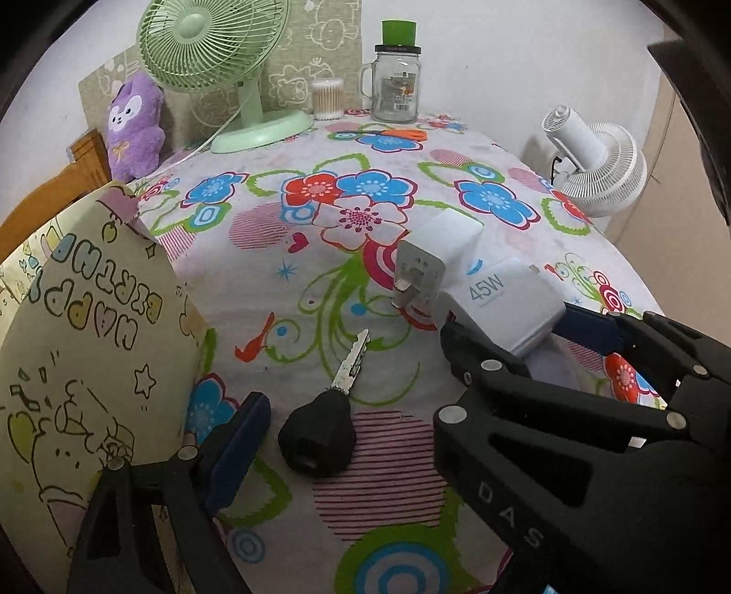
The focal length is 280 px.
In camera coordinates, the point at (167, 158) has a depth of 36 centimeters.
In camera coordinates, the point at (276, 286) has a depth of 16 centimeters.
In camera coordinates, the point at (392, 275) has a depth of 16 centimeters.
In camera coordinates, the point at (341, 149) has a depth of 29 centimeters.
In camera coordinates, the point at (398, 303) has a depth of 15 centimeters.
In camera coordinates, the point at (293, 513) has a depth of 9 centimeters.
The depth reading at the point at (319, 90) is 35 centimeters.
